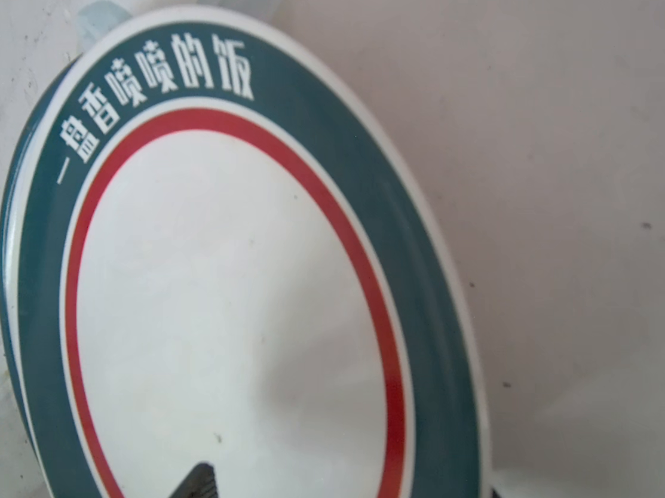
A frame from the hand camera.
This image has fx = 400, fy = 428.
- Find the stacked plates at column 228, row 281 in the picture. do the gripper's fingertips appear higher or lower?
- In the picture, the gripper's fingertips appear lower than the stacked plates at column 228, row 281.
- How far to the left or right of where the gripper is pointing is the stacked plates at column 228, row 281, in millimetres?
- 28 millimetres to the left, more or less.
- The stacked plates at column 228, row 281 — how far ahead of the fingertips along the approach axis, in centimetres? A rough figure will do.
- 4 centimetres in the pointing direction.
